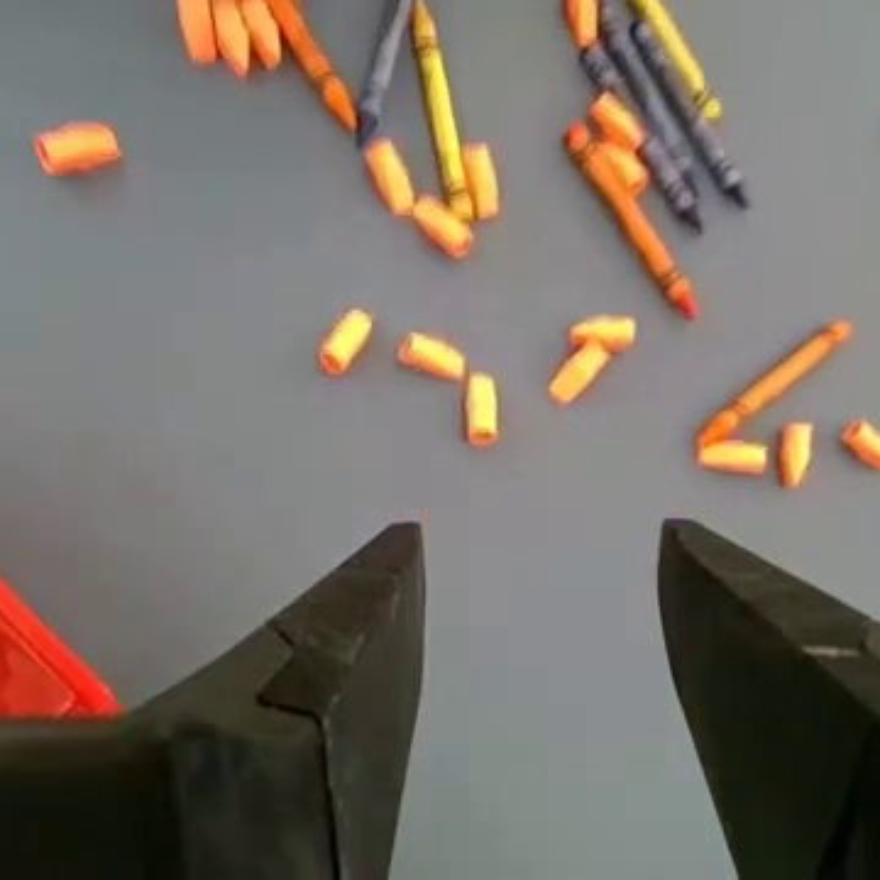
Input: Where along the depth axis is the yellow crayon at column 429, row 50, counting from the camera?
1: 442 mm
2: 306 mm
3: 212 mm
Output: 2
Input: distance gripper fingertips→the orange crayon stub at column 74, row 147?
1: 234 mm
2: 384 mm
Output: 1
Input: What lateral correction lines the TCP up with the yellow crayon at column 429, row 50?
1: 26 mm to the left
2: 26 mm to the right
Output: 1
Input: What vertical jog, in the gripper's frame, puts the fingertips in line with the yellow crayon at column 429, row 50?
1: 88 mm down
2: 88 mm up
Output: 2
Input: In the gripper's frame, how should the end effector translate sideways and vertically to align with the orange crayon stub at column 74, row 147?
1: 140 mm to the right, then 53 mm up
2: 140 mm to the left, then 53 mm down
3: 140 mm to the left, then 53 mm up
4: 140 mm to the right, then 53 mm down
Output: 3
